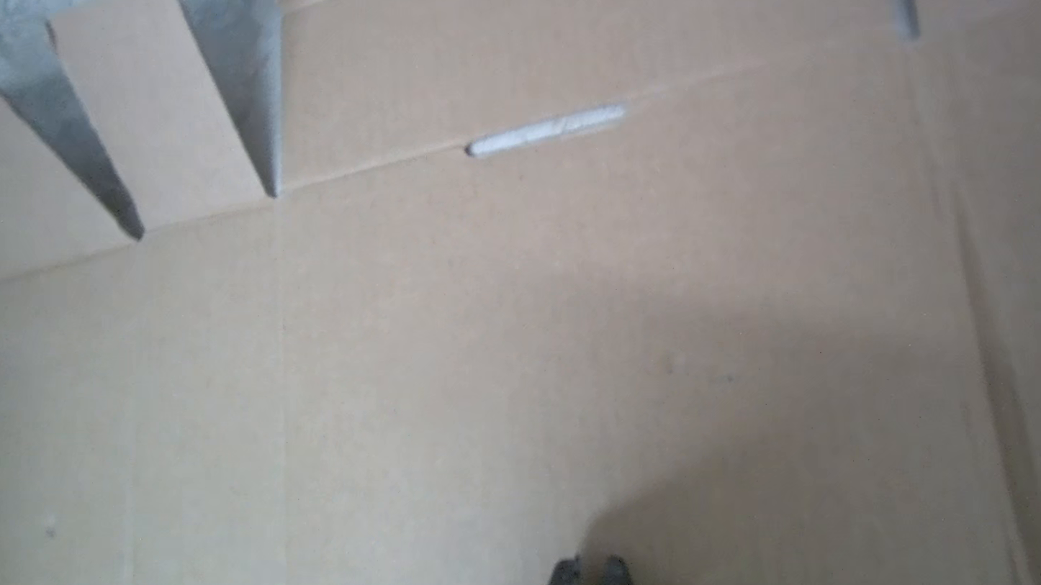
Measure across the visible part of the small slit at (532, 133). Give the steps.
Physical size ≈ 4.0 cm
Edges: (464, 150), (625, 111)
Size in the image = sqrt((625 - 464)^2 + (150 - 111)^2) = 166 px
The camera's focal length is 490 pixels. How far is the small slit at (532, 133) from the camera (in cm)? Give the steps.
Depth = focal length * physical size / size in the image = 490 * 4.0 / 166 = 11.8 cm
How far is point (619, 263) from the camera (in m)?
0.105
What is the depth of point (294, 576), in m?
0.115
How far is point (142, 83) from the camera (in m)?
0.126
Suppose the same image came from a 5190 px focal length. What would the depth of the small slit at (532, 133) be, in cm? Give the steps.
Depth = focal length * physical size / size in the image = 5190 * 4.0 / 166 = 125.1 cm
